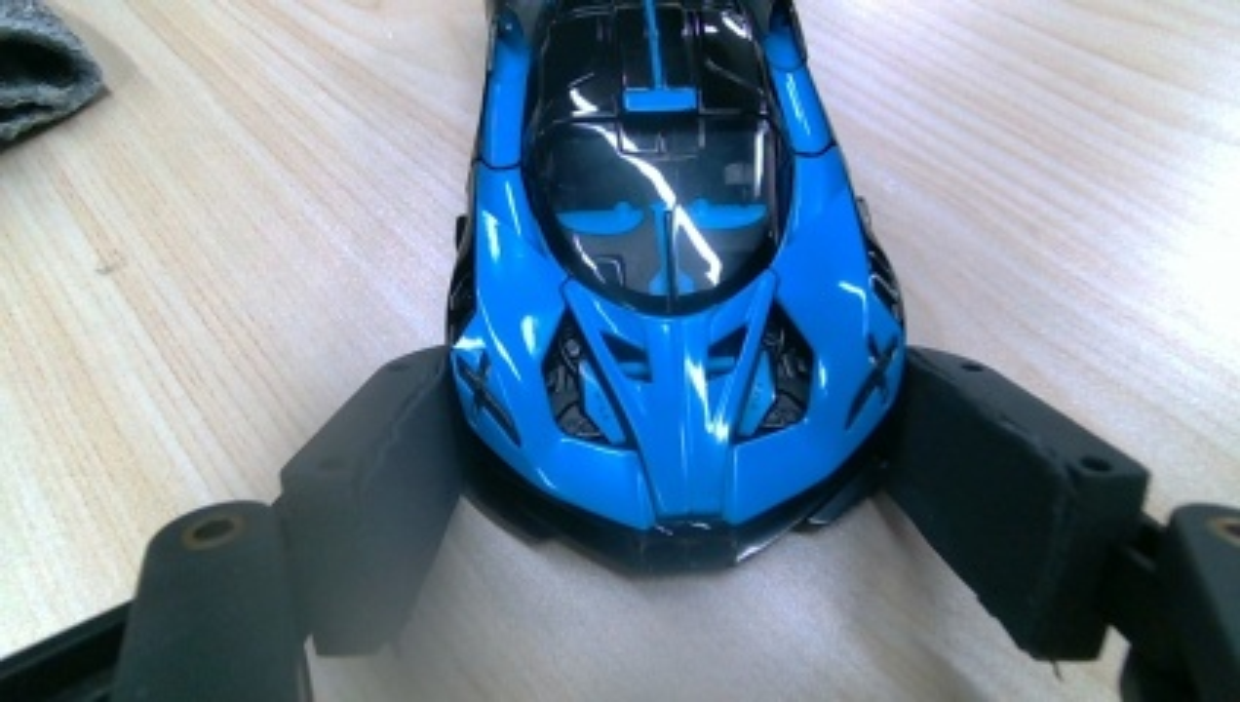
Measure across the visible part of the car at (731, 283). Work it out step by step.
Actual span ≈ 6.2 cm
Opposite edges: (451, 283), (896, 283)
Apparent span = 896 − 451 = 445 px
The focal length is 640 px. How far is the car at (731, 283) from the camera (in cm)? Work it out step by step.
Depth = focal length × actual span / apparent span = 640 × 6.2 / 445 = 8.9 cm
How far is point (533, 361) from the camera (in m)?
0.082
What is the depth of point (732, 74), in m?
0.095
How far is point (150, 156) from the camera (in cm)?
14.3
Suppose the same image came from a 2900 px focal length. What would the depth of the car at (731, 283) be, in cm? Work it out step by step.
Depth = focal length × actual span / apparent span = 2900 × 6.2 / 445 = 40.4 cm
